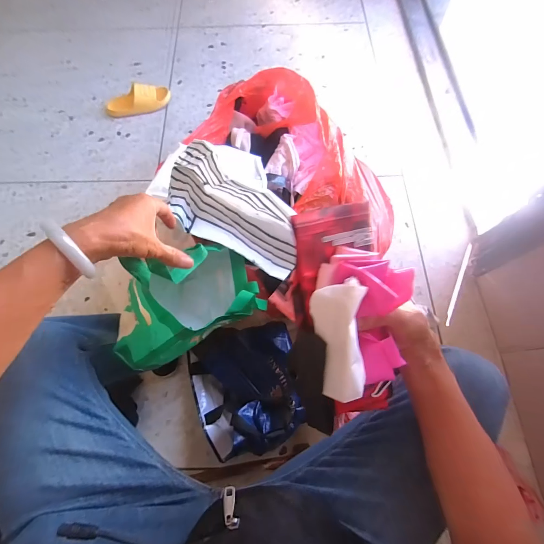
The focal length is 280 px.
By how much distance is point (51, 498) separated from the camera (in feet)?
1.037

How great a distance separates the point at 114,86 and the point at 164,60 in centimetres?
25.2

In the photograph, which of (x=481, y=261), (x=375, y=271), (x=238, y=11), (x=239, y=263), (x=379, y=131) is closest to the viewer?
(x=375, y=271)

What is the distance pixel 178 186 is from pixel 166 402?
58.2 centimetres

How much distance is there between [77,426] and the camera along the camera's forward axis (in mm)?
359

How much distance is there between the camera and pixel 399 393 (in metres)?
0.382

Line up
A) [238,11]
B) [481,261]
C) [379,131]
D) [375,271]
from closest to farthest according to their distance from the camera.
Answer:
[375,271], [481,261], [379,131], [238,11]

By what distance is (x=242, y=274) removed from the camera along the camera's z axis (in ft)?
1.887

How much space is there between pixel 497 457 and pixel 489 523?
0.202ft

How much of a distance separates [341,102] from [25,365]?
4.248 feet

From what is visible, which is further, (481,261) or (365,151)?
(365,151)

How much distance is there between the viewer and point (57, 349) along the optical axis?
387 mm

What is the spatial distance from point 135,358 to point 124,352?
0.027 meters

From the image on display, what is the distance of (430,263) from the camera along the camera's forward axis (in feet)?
2.939

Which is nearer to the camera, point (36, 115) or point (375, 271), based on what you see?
point (375, 271)

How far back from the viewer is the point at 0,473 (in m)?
0.322

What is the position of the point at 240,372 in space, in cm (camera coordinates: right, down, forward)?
(-8.1, 25.6, 70.1)

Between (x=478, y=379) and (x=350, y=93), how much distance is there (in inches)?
47.52

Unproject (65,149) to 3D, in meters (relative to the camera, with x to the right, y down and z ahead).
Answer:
(-0.801, -0.475, 1.072)

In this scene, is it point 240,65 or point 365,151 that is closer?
point 365,151

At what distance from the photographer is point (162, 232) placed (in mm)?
852

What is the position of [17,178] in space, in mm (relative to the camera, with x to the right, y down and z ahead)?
(-943, -346, 1021)

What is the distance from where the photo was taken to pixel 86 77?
3.972ft
